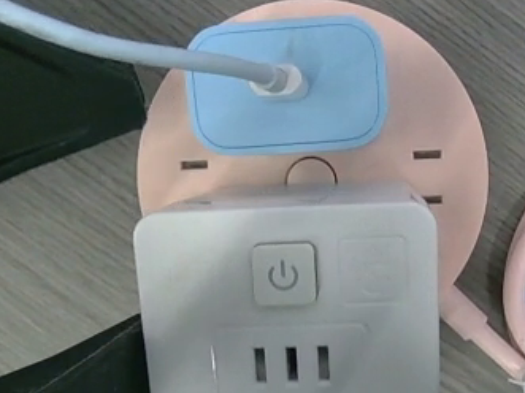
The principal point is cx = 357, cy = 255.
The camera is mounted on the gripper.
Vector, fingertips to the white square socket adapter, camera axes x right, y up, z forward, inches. (-0.4, 0.3, -1.2)
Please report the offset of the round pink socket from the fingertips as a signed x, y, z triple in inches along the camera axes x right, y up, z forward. (0.9, 1.9, 0.9)
